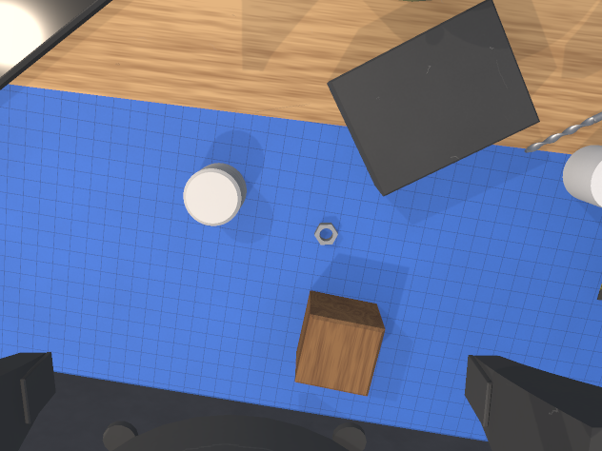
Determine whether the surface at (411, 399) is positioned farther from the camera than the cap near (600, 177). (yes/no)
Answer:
yes
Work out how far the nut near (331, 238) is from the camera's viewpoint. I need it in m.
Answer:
0.261 metres
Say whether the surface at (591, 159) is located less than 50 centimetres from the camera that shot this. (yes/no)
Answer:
yes
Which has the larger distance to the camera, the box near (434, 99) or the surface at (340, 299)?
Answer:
the surface at (340, 299)
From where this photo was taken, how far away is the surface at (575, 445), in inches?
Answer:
3.6 inches
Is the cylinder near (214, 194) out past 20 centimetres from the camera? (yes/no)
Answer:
yes
